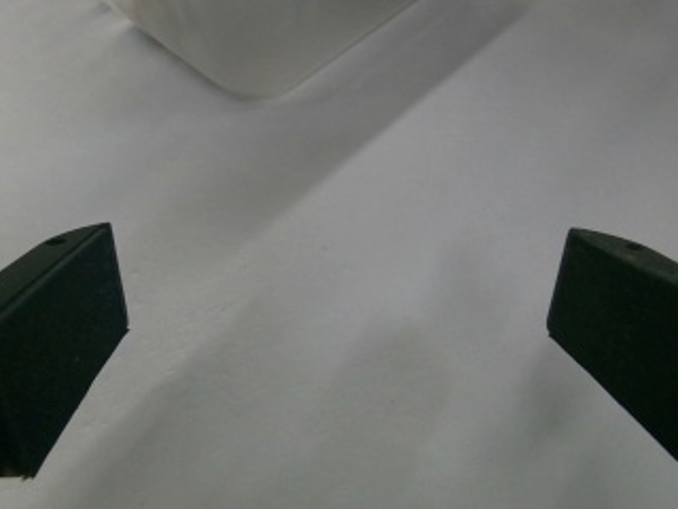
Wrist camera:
please estimate depth for the spot at (433, 276)
I need it in meters. 0.136 meters
Camera-to-spot at (335, 467) range, in meters? 0.110 meters
If you measured from the camera, how much farther would the spot at (225, 117) be than the spot at (518, 308), in meters? 0.034 meters
Estimate how far from the lens the spot at (621, 213) is. I need it in meters. 0.149 meters
How far does the spot at (560, 119) lie from the point of view of this shot, in meters? 0.168 meters
